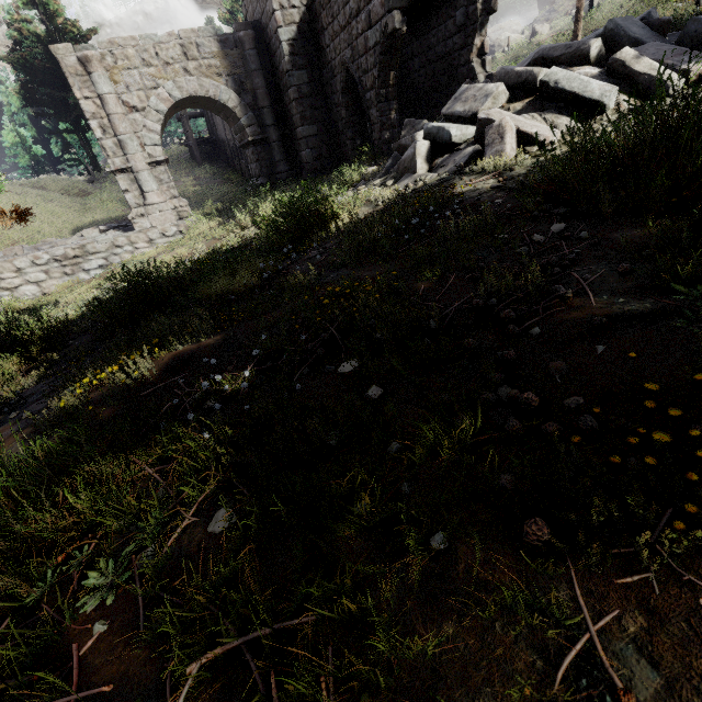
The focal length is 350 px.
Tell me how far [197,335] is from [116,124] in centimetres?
1447

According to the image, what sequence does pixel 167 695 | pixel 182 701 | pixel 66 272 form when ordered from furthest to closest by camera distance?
pixel 66 272 → pixel 167 695 → pixel 182 701

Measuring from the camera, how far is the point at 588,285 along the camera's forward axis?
2059 millimetres

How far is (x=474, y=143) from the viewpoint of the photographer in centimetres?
574

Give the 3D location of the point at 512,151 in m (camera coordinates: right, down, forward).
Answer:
(2.26, -2.78, 4.89)

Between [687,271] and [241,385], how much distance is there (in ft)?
8.07

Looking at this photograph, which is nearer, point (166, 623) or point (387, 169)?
point (166, 623)

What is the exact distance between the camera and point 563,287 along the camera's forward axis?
6.59 feet

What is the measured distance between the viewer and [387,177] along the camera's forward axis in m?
7.52

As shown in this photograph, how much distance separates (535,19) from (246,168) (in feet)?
229

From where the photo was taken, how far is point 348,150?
12953 mm

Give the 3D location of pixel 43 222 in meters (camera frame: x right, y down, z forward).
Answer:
(-16.87, -7.07, 19.25)

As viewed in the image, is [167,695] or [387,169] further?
[387,169]

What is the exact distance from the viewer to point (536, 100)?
224 inches

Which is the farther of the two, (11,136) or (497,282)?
(11,136)

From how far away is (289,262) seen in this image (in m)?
4.75

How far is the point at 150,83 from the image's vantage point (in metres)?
13.1

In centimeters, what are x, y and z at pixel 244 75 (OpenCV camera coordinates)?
(-433, -1116, 1420)

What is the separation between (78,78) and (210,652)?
17.9 meters

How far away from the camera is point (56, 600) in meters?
1.61

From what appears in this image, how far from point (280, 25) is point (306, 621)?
16.2m

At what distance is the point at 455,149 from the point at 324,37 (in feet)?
29.8

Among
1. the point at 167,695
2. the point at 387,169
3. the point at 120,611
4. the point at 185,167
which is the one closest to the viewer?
the point at 167,695
